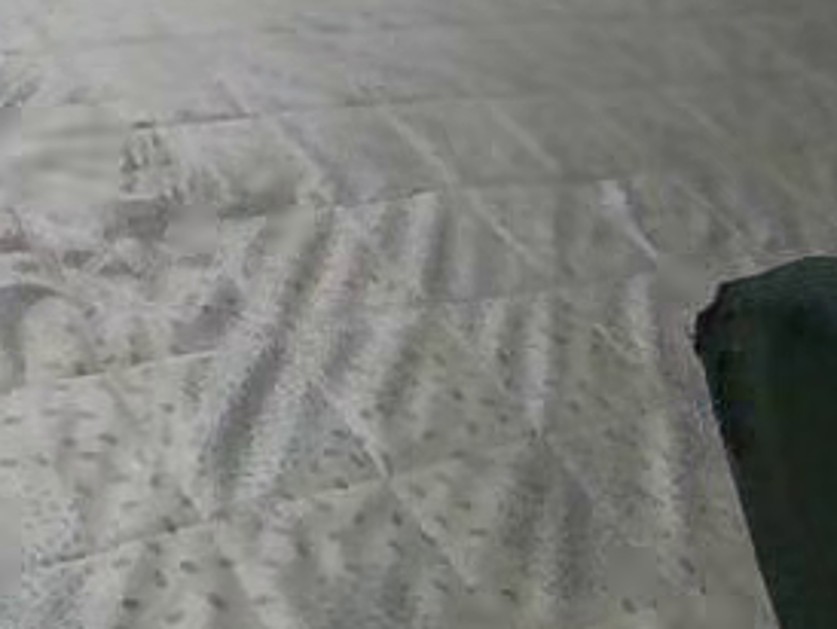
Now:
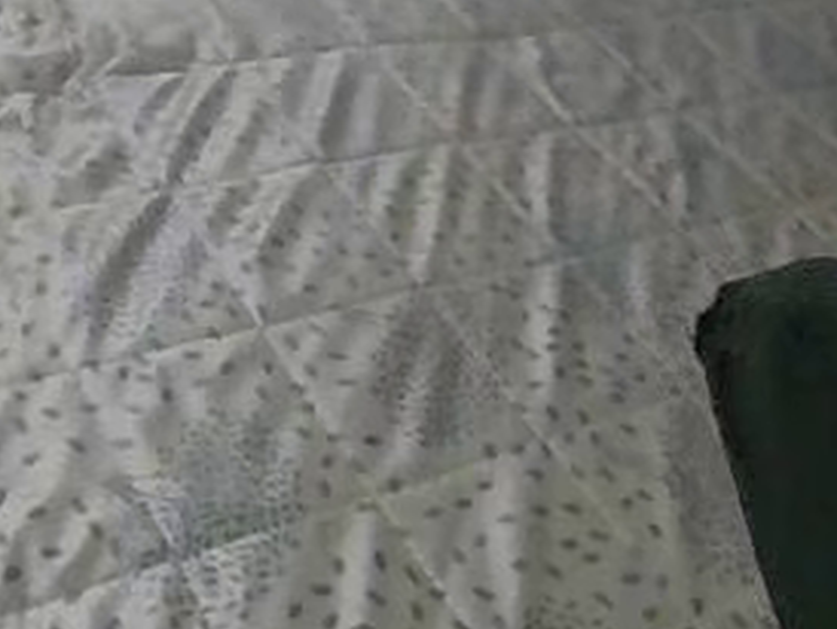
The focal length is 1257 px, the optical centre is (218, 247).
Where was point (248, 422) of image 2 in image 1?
[386, 577]
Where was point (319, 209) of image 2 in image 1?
[431, 353]
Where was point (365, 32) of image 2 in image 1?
[454, 175]
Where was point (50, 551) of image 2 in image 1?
out of view
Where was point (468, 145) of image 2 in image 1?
[567, 288]
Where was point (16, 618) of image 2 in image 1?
out of view
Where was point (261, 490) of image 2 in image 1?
out of view
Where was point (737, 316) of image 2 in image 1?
on the gripper
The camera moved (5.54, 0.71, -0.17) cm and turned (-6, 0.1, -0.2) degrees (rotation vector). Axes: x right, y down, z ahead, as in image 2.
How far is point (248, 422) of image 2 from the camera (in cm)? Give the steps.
Match in image 1: (386, 577)
Lens distortion: small
Without the rotation = (386, 577) rotated by (6, -0.1, 0.2) degrees = (379, 440)
Shift in x = 379 − 248 = 131 px
Pixels from centre = 379 − 218 = 161 px
Depth = (focal length × move right − pixels from centre × move ahead) ÷ shift = (1257 × 5.54 − 161 × (-0.17)) ÷ 131 = (6963.78 − (-27.37)) ÷ 131 = 6991.15 ÷ 131 = 53.4 cm
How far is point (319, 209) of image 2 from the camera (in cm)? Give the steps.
Match in image 1: (431, 353)
Lens distortion: small
Without the rotation = (431, 353) rotated by (6, -0.1, 0.2) degrees = (428, 222)
Shift in x = 428 − 319 = 109 px
Pixels from centre = 428 − 218 = 210 px
Depth = (focal length × move right − pixels from centre × move ahead) ÷ shift = (1257 × 5.54 − 210 × (-0.17)) ÷ 109 = (6963.78 − (-35.7)) ÷ 109 = 6999.48 ÷ 109 = 64.2 cm
